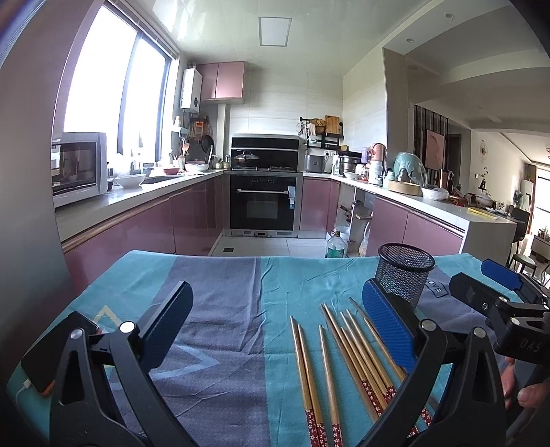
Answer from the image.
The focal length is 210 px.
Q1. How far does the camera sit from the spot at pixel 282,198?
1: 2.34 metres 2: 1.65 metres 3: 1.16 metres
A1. 1: 2.34 metres

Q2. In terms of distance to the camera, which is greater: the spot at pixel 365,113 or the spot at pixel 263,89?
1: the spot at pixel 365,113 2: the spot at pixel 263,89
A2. 2: the spot at pixel 263,89

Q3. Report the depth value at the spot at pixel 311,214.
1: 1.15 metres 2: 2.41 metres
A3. 2: 2.41 metres

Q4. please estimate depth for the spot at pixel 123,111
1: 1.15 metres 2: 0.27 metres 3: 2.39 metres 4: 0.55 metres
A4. 1: 1.15 metres

